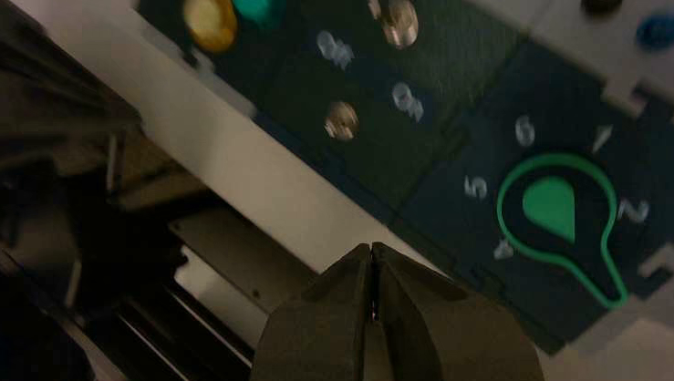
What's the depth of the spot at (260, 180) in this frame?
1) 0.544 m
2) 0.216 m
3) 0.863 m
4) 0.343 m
4
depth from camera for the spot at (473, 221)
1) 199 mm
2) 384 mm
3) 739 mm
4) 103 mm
1
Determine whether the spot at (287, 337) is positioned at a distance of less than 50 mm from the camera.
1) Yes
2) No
2
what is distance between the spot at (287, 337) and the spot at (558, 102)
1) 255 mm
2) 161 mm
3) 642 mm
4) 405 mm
2
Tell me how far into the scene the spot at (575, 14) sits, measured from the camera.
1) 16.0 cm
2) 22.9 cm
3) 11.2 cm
1
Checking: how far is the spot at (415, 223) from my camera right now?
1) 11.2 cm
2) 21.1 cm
2
